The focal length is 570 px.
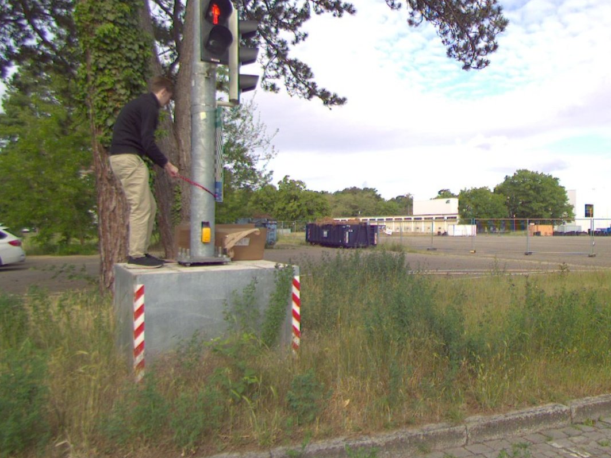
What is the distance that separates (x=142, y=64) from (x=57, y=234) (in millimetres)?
24726

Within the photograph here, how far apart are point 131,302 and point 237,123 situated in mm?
29351

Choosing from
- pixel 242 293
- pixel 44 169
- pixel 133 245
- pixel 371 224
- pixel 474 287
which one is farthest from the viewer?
pixel 371 224

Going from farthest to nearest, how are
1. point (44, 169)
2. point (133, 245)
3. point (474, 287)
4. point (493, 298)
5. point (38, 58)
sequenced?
point (44, 169), point (38, 58), point (474, 287), point (493, 298), point (133, 245)

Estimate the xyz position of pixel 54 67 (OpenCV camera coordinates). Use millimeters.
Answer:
(-5764, -3642, 14328)

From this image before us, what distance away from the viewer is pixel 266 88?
15.2 m

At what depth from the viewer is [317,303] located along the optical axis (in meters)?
6.98

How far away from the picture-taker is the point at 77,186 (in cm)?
2755

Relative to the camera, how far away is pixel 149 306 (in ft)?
15.7

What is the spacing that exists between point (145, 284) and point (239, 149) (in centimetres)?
2537

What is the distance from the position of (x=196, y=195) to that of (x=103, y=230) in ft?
10.3

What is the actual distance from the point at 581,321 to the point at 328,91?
35.1 feet

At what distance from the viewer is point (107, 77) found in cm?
796

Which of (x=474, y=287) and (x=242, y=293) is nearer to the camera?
(x=242, y=293)

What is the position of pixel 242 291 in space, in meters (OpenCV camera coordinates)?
(-0.51, 0.51, 4.97)

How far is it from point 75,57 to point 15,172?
2368cm

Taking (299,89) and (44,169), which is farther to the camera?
(44,169)

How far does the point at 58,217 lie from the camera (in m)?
29.3

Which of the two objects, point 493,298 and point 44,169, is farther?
point 44,169

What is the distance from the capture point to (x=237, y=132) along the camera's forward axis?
31.2m

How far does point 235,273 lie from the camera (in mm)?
5080

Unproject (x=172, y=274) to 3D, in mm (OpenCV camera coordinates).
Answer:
(-1058, 353, 4852)

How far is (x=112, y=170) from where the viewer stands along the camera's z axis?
5227 mm
